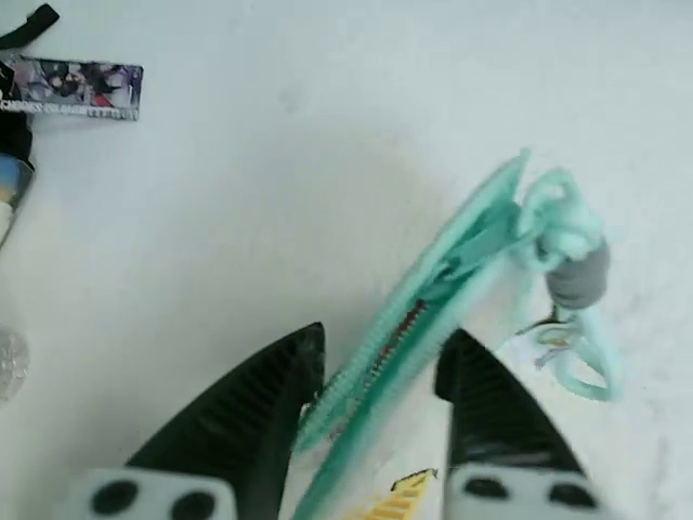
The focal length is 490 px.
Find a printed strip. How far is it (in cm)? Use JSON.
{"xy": [72, 87], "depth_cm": 38.5}
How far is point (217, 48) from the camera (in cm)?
38.4
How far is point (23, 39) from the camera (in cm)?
43.2
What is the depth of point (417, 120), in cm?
33.4
